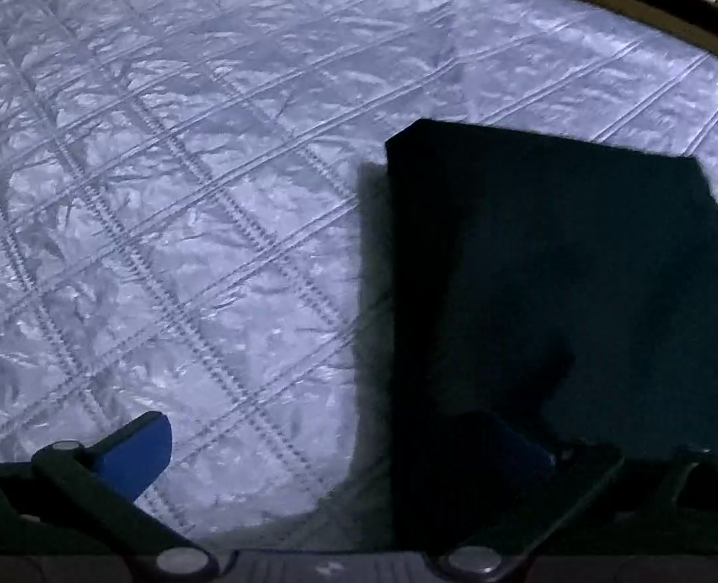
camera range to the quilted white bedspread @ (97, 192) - 0.234 m
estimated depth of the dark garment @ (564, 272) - 0.200 m
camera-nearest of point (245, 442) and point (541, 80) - Point (245, 442)
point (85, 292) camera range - 0.205 m
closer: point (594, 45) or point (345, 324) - Point (345, 324)
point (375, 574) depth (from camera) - 0.058 m
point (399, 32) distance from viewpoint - 0.330 m
